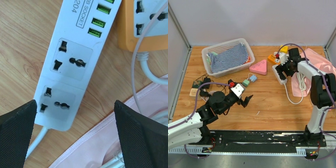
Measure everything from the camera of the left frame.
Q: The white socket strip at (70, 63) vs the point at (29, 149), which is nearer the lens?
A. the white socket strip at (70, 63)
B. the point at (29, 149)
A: A
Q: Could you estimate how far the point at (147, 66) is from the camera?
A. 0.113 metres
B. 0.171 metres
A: B
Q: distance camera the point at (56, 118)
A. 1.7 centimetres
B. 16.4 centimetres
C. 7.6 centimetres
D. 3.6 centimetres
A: B
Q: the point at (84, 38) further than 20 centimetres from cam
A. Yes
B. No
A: B
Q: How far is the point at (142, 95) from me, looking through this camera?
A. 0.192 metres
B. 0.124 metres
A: A
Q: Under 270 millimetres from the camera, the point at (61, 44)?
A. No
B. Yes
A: B
